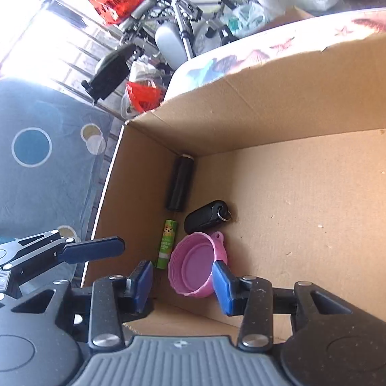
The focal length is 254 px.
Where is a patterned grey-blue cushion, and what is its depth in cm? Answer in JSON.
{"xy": [18, 152], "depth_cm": 110.3}
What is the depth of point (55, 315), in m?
0.063
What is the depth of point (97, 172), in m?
1.433
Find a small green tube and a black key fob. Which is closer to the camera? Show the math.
Small green tube: at (165, 242), depth ≈ 33.9 cm
Black key fob: at (206, 217), depth ≈ 30.6 cm
Depths: 30.6 < 33.9
Closer: black key fob
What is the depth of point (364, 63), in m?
0.127
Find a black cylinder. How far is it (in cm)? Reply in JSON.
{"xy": [180, 185], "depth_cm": 35.2}
